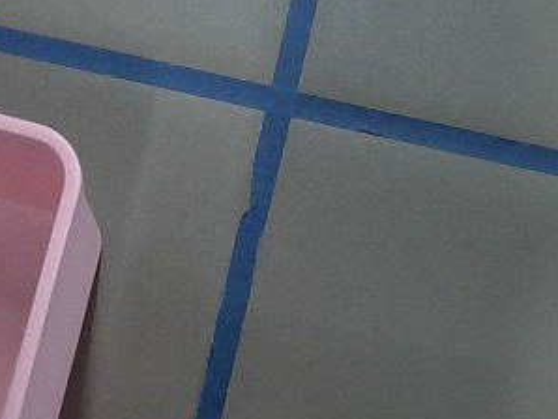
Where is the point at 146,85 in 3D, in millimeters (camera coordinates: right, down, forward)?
(-52, -49, 342)

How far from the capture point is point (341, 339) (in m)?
0.33

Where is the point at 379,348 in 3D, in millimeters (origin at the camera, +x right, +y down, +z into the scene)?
(38, 54, 330)

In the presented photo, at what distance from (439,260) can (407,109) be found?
0.06m

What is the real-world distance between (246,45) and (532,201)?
128mm

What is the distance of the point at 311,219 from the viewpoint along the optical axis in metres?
0.34

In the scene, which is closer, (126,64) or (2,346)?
(2,346)

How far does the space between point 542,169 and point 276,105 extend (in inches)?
4.22

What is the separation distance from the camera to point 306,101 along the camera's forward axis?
343 mm

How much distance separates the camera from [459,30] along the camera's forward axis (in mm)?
351

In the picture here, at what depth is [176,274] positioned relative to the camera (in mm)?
330

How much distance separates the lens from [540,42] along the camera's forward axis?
1.153ft

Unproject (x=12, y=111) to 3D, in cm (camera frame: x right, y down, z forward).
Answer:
(-10.4, -3.8, 33.7)

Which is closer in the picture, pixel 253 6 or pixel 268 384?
pixel 268 384

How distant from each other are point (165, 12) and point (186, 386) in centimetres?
14.7

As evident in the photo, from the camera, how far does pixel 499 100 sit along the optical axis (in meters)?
0.35

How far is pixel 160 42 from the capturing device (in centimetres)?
34.4

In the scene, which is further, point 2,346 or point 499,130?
point 499,130

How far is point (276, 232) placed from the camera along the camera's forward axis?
13.18 inches

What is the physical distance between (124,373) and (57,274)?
0.352ft

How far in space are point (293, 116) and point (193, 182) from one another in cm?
4.7
